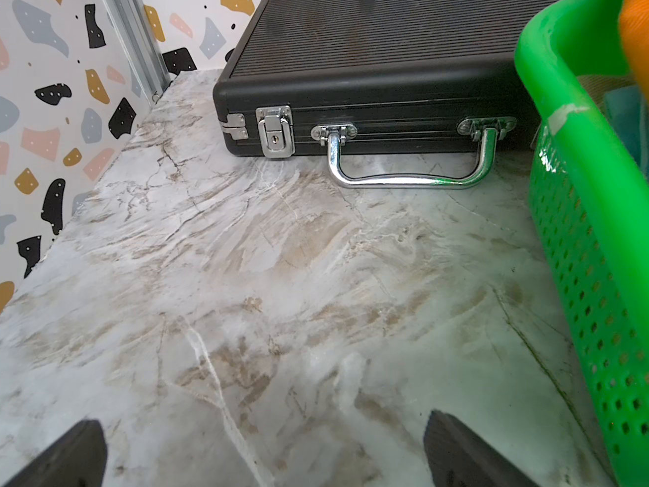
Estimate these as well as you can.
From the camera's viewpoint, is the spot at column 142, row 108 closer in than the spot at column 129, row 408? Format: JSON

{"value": false}

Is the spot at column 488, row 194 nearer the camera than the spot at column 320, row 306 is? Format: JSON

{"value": false}

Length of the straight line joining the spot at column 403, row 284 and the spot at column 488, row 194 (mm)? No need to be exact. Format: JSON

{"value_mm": 94}

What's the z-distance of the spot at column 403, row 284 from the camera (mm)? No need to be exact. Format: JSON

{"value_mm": 212}

